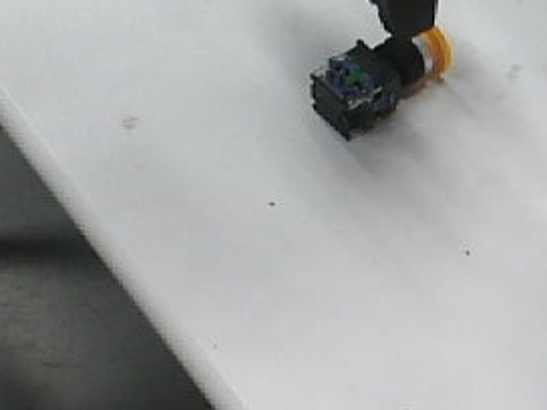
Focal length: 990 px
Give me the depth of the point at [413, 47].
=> 54.8 cm
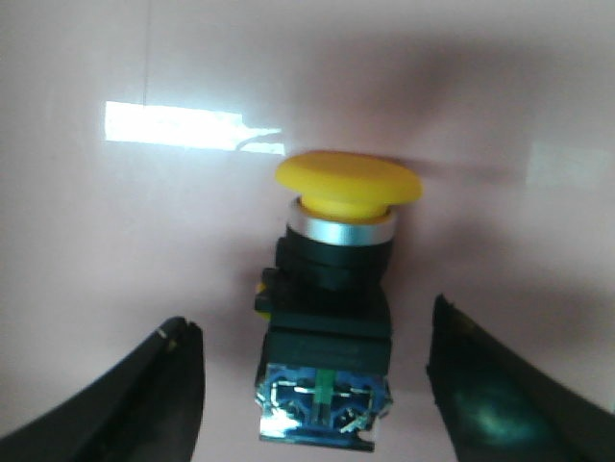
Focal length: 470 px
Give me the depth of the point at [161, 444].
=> 9.1 cm
